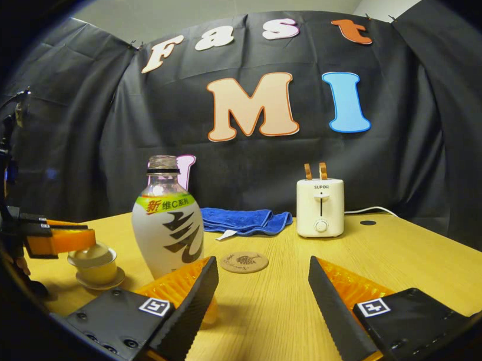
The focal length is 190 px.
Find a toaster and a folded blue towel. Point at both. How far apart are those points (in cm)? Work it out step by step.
Toaster: pixel (320, 207), depth ≈ 50.6 cm
Folded blue towel: pixel (245, 219), depth ≈ 63.1 cm
Difference in the image plane ≈ 23.3 cm
Depth difference = 63.1 − 50.6 = 12.5 cm
Total distance = √(difference in the image plane² + depth difference²) = √(23.3² + 12.5²) = 26.4 cm
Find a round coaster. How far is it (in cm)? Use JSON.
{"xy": [244, 261], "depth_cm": 36.1}
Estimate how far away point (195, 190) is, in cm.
89.4
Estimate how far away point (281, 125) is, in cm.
80.9
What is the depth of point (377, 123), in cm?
76.0
